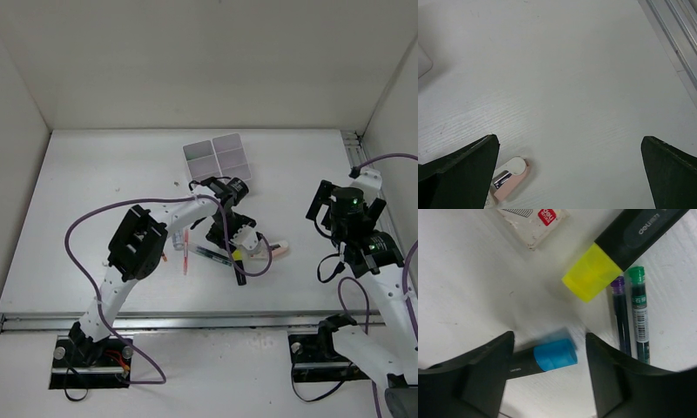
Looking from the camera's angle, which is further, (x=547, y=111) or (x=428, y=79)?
(x=428, y=79)

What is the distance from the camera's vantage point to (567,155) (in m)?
0.367

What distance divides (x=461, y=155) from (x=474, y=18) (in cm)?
38.4

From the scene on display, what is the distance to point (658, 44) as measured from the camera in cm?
39.3

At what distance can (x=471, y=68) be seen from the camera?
415mm

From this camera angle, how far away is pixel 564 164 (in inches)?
14.36

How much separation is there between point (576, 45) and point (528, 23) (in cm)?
9.3

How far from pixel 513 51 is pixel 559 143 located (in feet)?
0.566

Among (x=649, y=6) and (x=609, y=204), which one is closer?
(x=609, y=204)

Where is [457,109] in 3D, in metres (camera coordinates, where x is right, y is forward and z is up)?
(-0.163, 0.401, -0.008)

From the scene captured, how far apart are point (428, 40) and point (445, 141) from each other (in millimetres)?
185

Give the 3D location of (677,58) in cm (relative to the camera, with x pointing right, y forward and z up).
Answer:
(20.2, 40.1, 7.8)

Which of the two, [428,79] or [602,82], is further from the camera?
[428,79]

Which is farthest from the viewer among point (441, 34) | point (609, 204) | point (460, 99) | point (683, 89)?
point (441, 34)

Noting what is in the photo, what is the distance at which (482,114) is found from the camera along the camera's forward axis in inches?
15.53

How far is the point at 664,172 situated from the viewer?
10.9cm

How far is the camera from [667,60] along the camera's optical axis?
38.5 cm

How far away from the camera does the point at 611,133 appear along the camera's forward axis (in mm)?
368

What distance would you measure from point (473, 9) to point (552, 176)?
32.3 cm

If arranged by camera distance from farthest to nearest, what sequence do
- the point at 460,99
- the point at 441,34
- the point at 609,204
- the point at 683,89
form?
the point at 441,34, the point at 460,99, the point at 683,89, the point at 609,204

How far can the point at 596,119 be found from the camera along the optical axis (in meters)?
0.375

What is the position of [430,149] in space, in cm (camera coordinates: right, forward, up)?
(-20.2, 39.1, -7.1)

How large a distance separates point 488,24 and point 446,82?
123 millimetres
